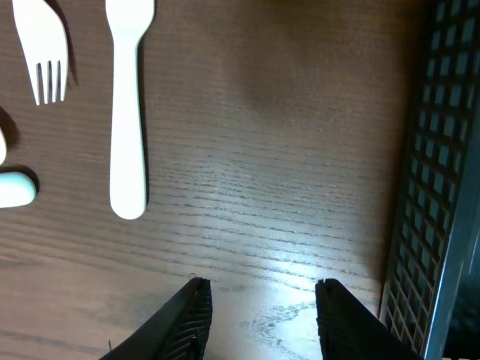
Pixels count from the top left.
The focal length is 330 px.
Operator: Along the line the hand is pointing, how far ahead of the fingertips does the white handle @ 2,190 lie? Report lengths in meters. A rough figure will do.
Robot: The white handle @ 2,190: 0.11 m.
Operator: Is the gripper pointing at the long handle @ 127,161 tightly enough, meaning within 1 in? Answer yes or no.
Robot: no
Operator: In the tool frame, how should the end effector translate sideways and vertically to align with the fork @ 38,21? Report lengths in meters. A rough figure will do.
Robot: To line the gripper up with the fork @ 38,21 in its own frame, it should move 0.12 m left and 0.07 m up.
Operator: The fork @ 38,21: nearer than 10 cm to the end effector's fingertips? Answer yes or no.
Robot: no
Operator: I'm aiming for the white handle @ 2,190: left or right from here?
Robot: The white handle @ 2,190? left.
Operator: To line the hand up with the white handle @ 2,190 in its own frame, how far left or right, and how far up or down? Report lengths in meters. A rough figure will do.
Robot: It's 0.16 m left and 0.02 m down in the gripper's frame.
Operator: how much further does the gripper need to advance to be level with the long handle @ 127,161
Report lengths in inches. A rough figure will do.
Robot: Roughly 4 in.
